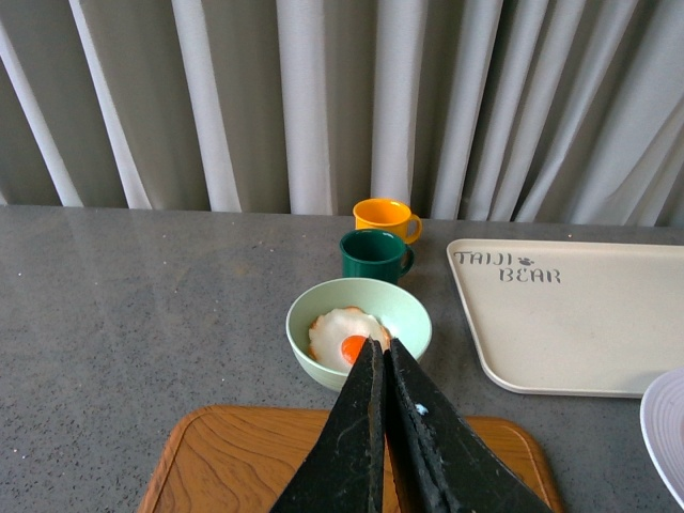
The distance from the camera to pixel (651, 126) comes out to 55.1 cm.
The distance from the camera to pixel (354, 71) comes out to 57.3 cm.
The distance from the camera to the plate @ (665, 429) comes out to 31.5 cm.
